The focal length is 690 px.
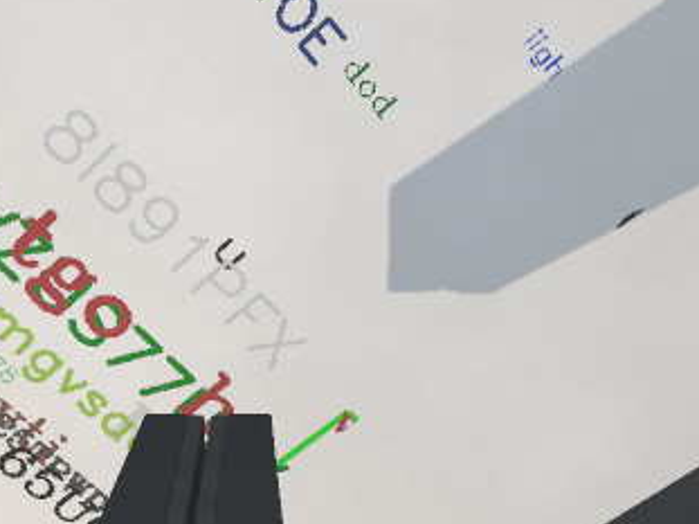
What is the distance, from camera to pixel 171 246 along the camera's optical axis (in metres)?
0.134

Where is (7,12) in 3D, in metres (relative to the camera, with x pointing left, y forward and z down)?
(0.060, 0.117, -0.044)

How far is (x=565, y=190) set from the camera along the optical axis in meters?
0.138

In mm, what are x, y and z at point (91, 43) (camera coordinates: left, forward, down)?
(46, 120, -39)

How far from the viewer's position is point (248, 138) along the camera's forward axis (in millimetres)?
128

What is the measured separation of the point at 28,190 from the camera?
0.127 meters

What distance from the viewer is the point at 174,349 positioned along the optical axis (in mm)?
141

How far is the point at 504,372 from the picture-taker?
0.493 ft

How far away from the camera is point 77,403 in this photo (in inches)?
5.65

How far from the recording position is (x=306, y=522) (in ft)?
0.523

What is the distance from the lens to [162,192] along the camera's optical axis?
0.130 metres

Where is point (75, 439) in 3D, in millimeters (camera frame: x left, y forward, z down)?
(61, 146, 40)
